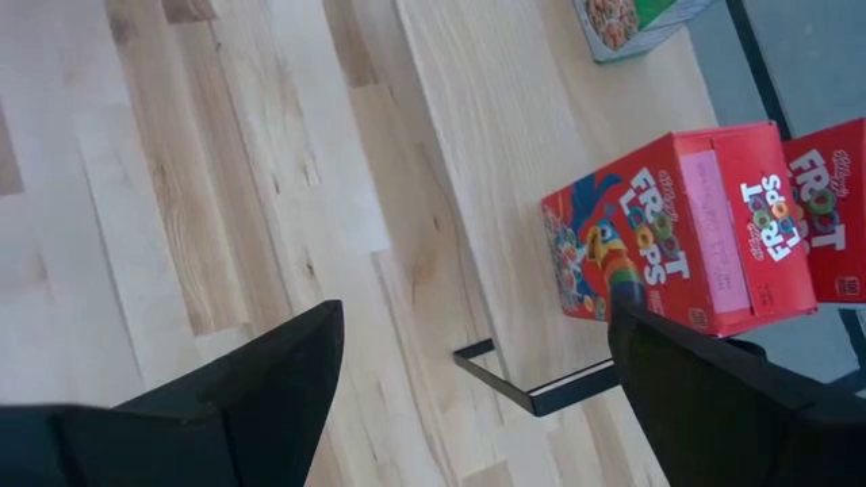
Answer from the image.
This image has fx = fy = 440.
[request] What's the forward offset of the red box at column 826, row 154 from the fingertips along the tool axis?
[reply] 3.5 in
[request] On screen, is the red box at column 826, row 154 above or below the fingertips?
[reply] above
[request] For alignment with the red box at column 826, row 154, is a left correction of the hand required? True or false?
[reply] false
